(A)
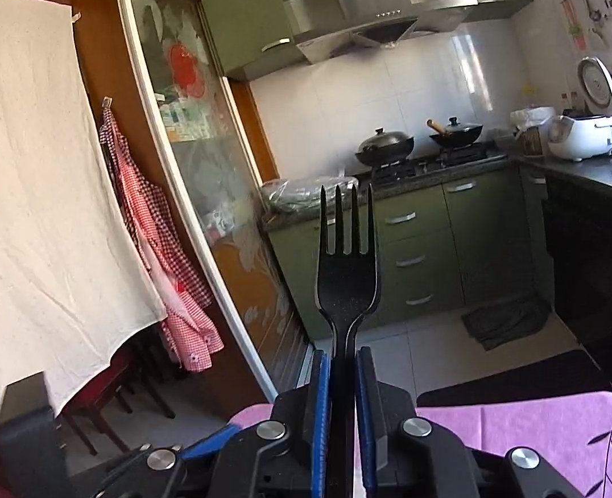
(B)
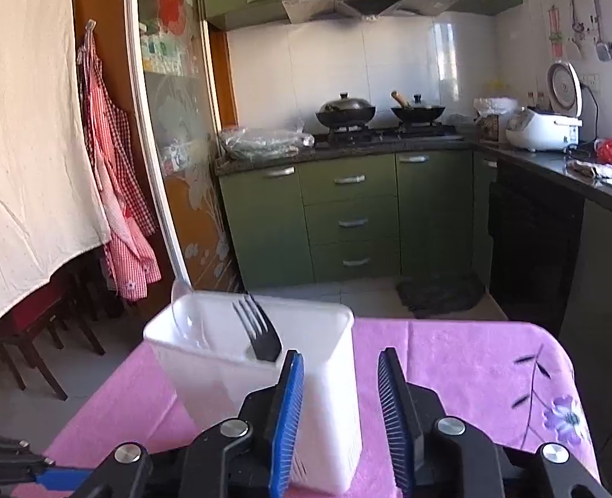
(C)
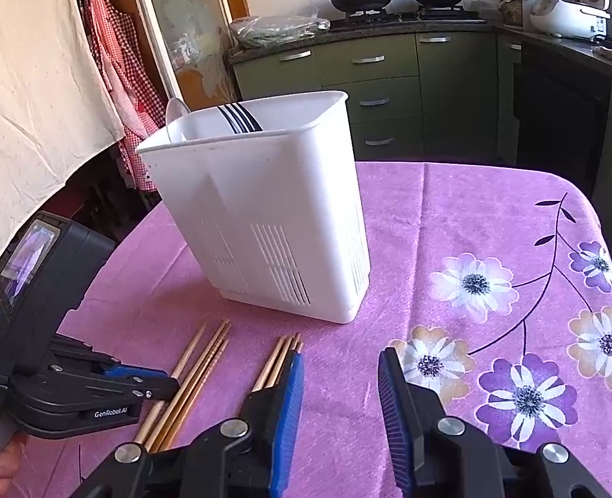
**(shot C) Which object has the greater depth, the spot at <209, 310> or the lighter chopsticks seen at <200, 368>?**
As for the spot at <209, 310> and the lighter chopsticks seen at <200, 368>, the farther away is the spot at <209, 310>.

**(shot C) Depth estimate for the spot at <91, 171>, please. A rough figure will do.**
From the look of it, the spot at <91, 171> is 6 ft from the camera.

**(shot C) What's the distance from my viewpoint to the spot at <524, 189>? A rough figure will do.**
The distance from the camera to the spot at <524, 189> is 1 ft.

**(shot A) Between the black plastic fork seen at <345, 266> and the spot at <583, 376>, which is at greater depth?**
Comparing how far the black plastic fork seen at <345, 266> and the spot at <583, 376> are from the camera, the farther is the spot at <583, 376>.

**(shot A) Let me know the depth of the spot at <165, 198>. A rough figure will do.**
Along the camera's viewing axis, the spot at <165, 198> is 4 ft out.

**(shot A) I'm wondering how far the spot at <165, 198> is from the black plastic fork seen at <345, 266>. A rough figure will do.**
The Euclidean distance from the black plastic fork seen at <345, 266> to the spot at <165, 198> measures 4 ft.

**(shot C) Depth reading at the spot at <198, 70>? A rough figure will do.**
The estimated depth of the spot at <198, 70> from the camera is 4 ft.

